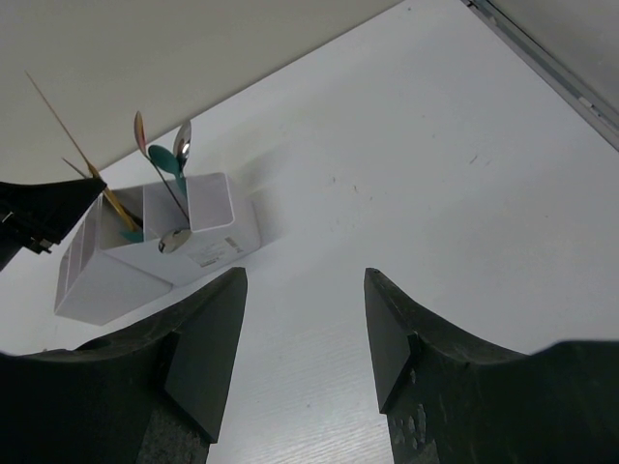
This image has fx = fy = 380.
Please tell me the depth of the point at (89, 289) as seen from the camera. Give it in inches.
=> 18.9 inches
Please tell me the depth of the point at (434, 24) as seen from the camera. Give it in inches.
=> 23.3 inches
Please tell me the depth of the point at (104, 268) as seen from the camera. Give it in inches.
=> 17.9 inches
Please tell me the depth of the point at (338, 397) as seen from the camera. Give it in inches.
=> 15.2 inches
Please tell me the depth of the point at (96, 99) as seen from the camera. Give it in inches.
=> 25.5 inches
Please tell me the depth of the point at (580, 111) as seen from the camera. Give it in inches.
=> 17.0 inches
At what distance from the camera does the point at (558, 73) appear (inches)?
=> 18.7 inches
